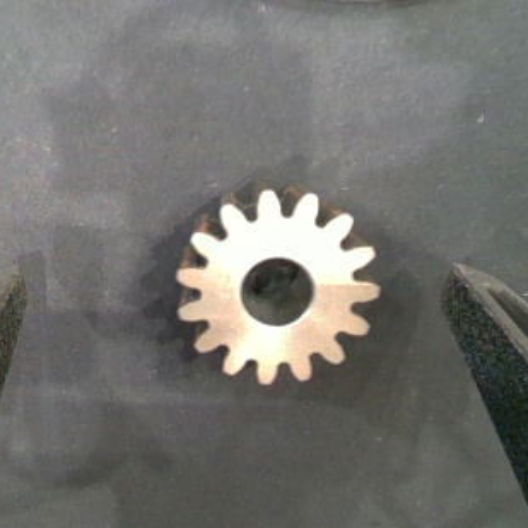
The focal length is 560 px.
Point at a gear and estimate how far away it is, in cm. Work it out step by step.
Position in the image: (275, 248)
Edges: (191, 290), (372, 282)
Apparent size = √((372 - 191)² + (290 - 282)²) = 181 px
Actual size ≈ 3.8 cm
Depth = focal length × actual size / apparent size = 560 × 3.8 / 181 = 11.8 cm
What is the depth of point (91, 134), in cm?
13.0
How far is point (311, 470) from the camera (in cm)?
15.6
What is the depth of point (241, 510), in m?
0.162
